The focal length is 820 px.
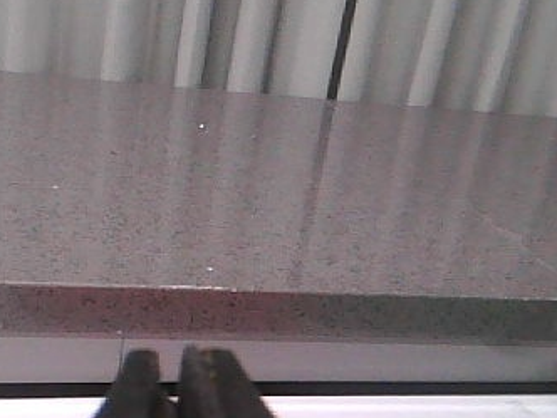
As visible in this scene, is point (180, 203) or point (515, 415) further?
point (180, 203)

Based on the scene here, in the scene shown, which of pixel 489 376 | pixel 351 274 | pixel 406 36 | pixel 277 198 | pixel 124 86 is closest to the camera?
pixel 351 274

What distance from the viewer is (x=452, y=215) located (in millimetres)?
848

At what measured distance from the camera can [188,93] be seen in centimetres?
119.9

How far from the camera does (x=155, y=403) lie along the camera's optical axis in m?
0.10

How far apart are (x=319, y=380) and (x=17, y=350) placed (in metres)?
0.24

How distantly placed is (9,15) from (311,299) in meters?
0.71

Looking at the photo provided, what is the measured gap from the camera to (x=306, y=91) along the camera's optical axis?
50.52 inches

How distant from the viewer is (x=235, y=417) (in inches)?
3.86

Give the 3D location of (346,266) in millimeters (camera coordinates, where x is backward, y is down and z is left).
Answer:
(-681, 47, -55)

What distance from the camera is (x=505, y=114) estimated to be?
138.9cm

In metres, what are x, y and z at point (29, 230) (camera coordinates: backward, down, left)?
(-0.640, 0.017, 0.199)

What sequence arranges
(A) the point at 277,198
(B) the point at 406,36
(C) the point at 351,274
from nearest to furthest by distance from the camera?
(C) the point at 351,274 → (A) the point at 277,198 → (B) the point at 406,36

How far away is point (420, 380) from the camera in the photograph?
0.70m

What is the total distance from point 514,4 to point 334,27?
282 millimetres

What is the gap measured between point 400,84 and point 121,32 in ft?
1.50

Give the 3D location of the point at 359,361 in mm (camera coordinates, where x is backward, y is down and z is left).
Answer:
(-673, 123, -65)

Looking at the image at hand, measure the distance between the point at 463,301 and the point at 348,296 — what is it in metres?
0.10

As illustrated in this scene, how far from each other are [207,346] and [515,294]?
25.2 cm

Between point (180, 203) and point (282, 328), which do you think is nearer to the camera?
point (282, 328)

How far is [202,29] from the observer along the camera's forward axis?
1.21 meters

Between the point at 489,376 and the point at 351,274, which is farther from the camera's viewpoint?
the point at 489,376

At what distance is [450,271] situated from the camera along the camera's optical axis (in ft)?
2.32
